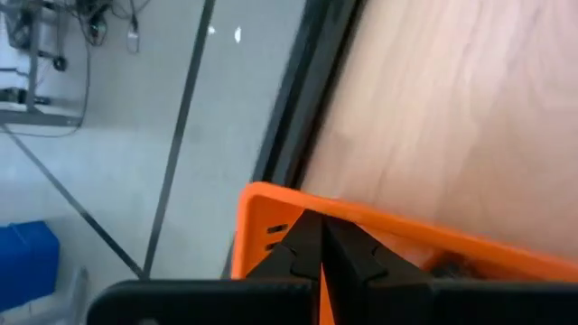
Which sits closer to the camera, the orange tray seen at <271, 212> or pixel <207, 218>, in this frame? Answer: That would be the orange tray seen at <271, 212>.
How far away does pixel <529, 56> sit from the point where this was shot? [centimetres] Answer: Around 10.2 centimetres.
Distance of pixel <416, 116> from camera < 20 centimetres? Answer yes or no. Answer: Yes.
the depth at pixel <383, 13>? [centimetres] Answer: About 12.7 centimetres.
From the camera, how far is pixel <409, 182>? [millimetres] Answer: It's roughly 125 millimetres from the lens.
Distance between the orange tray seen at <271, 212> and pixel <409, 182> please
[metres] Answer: They're about 0.060 metres apart.
